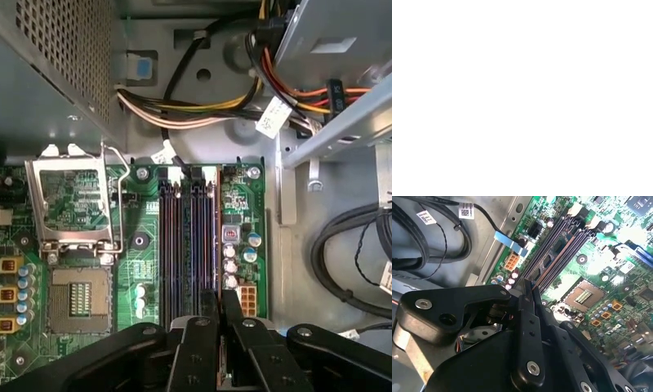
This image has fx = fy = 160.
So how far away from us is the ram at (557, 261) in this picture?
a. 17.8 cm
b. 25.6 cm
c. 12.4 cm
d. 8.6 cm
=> a. 17.8 cm
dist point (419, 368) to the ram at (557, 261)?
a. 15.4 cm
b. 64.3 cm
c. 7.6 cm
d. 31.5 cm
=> a. 15.4 cm
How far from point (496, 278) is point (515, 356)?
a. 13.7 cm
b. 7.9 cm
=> a. 13.7 cm
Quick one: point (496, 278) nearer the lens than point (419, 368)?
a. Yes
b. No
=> b. No
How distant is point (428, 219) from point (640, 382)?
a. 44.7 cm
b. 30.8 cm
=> b. 30.8 cm
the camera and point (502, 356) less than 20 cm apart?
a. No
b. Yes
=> b. Yes
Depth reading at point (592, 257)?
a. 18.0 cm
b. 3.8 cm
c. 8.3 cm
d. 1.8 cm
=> a. 18.0 cm
